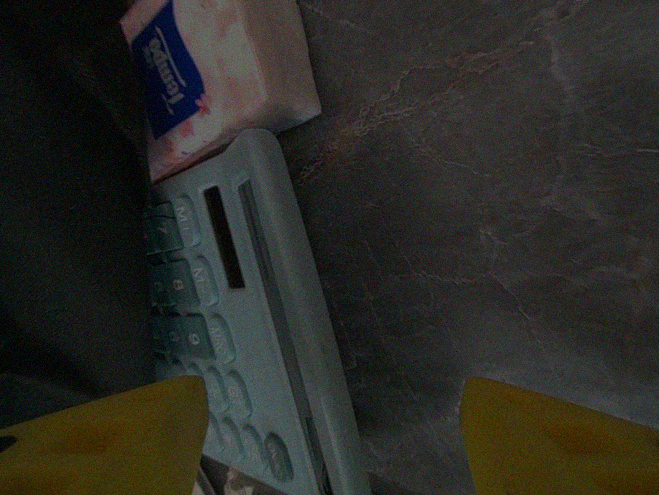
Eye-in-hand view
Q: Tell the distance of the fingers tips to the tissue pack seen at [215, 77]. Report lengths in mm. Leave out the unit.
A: 89
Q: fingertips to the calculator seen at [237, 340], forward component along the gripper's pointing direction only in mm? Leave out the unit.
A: 37
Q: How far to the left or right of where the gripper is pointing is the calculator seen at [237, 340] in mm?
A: left: 32
